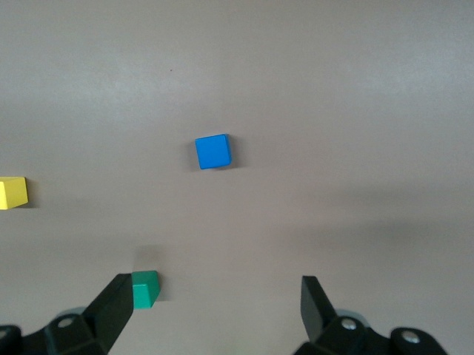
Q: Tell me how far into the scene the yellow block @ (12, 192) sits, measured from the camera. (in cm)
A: 50.3 centimetres
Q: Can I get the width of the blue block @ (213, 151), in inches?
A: 2.1 inches
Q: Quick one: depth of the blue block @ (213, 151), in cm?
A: 45.3 centimetres
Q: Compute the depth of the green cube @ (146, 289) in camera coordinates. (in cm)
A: 51.0 centimetres
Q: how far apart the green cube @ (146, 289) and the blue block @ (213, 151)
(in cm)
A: 27.8 centimetres
